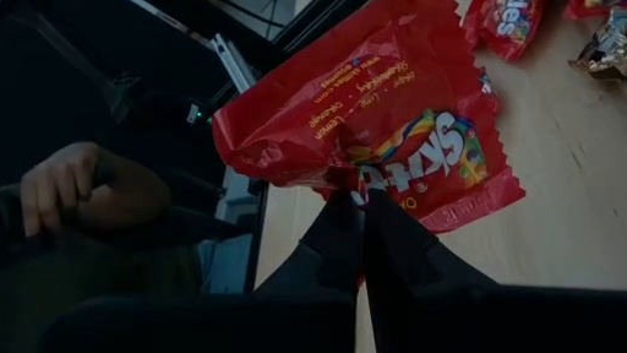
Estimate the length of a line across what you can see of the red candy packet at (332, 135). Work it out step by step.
Real size ~ 7.1 cm
Edge pixels: (234, 167), (481, 87)
Size in the image = sqrt((481 - 234)**2 + (167 - 87)**2) = 260 px
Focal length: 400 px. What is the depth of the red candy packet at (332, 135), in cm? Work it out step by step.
Depth = focal length * real size / size in the image = 400 * 7.1 / 260 = 10.9 cm
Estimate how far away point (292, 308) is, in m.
0.035
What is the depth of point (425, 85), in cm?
10.5
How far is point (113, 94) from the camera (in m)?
0.629
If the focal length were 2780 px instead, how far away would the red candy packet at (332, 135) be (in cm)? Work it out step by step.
Depth = focal length * real size / size in the image = 2780 * 7.1 / 260 = 75.9 cm
